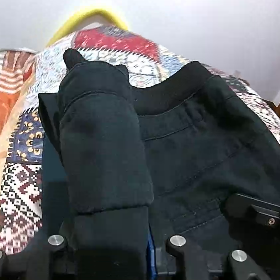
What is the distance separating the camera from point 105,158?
9.3cm

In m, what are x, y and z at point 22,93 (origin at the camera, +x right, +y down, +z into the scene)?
(-0.289, -0.121, 0.442)

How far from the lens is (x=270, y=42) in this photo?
1463 mm

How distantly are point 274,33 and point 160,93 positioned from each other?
1.94 metres

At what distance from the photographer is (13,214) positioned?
0.23 metres

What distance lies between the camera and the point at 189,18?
1211 mm

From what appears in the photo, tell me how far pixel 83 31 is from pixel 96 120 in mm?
545

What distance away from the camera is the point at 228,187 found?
158mm

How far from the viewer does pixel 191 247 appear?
7.2 cm

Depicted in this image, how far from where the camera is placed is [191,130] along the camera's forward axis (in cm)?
19.2

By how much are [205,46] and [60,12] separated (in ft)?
3.47

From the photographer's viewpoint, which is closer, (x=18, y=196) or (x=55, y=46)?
(x=18, y=196)

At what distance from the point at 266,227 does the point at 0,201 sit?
317mm

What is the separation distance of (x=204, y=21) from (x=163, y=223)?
5.021ft

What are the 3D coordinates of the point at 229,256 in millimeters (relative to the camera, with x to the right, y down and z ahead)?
(37, 45, 66)

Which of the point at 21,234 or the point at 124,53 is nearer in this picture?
the point at 21,234

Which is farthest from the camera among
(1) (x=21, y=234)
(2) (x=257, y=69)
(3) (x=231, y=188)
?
(2) (x=257, y=69)

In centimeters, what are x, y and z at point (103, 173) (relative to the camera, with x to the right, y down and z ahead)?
(-1.6, 1.5, 9.0)

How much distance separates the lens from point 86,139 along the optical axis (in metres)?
0.10

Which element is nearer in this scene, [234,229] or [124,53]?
[234,229]

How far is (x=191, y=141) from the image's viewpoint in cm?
18.6

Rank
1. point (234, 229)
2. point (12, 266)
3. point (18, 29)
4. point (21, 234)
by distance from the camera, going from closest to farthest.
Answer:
point (12, 266) < point (234, 229) < point (21, 234) < point (18, 29)

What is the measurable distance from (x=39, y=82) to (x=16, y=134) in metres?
0.15
